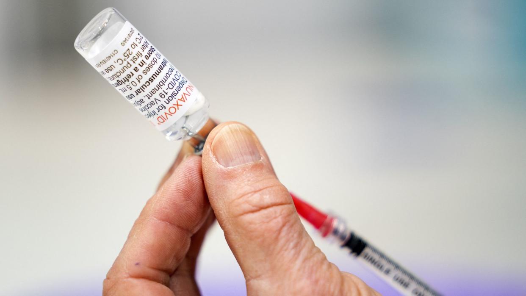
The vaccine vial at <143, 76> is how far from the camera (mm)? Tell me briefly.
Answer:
The camera sees the vaccine vial at <143, 76> at a depth of 190 mm.
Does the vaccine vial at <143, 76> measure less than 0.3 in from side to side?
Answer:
No
